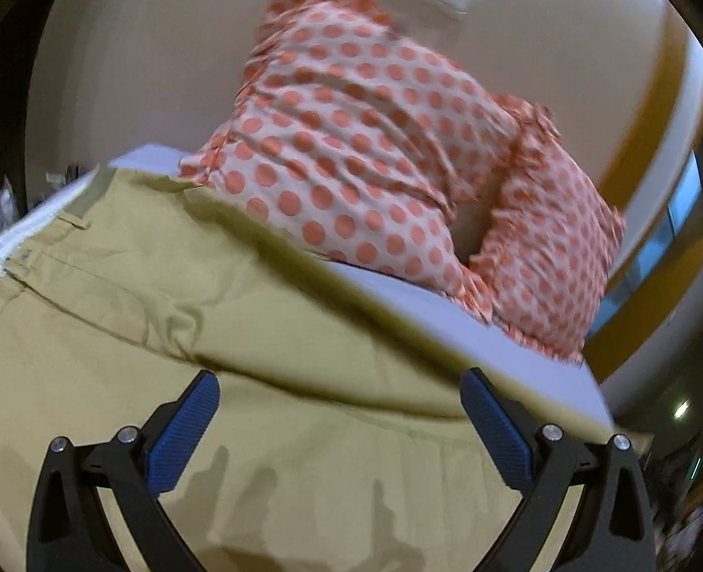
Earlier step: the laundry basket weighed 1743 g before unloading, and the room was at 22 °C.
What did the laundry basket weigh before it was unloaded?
The laundry basket weighed 1743 g before unloading.
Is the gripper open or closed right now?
It is open.
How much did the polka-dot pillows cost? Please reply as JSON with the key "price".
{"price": "can't tell from the photo"}
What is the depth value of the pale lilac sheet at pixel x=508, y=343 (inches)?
17.2 inches
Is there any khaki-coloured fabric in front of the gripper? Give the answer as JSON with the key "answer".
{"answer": "yes"}
